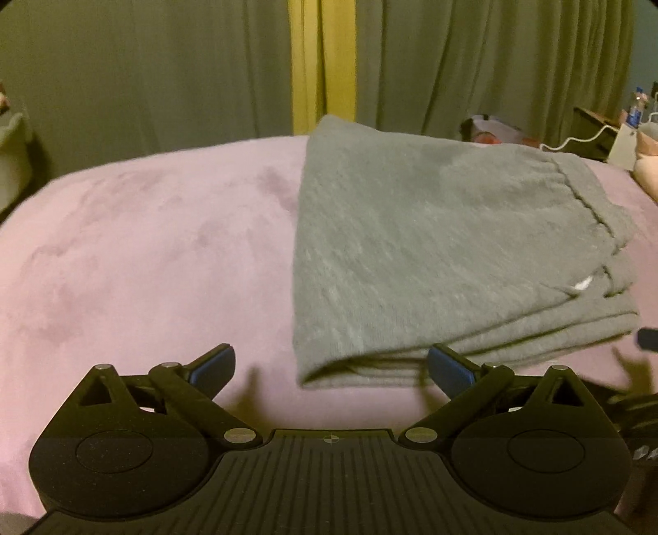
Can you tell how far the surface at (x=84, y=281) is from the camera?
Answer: 24.8 cm.
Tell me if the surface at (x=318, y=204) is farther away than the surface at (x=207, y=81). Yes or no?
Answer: No.
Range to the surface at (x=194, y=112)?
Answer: 96.3 cm.
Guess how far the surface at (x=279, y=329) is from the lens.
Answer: 21.7 cm.
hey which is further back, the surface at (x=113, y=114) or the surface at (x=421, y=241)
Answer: The surface at (x=113, y=114).
